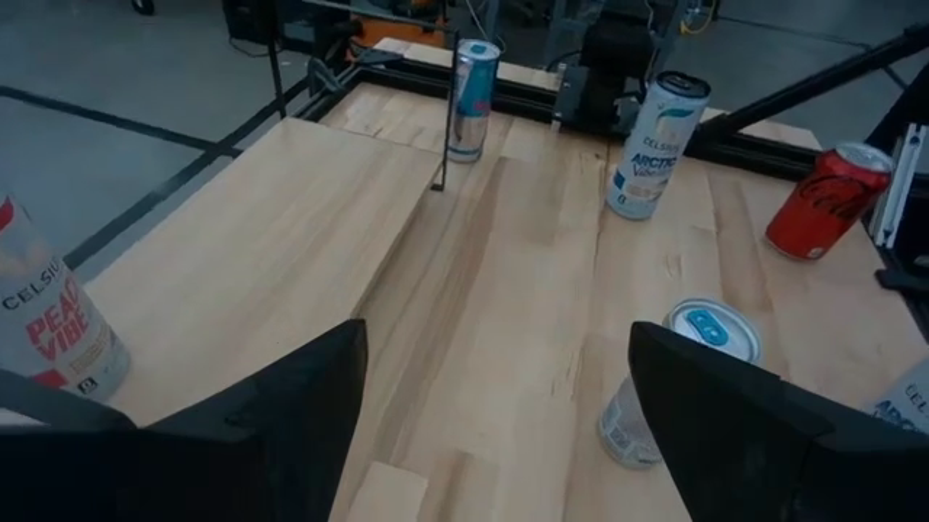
| end effector lateral offset to the white can at pixel (63, 348) | left by 24 centimetres |
| the white can at pixel (63, 348) height off gripper centerline, wrist view | down by 8 centimetres |
| fingertip plane to the white can at pixel (63, 348) | 13 centimetres |
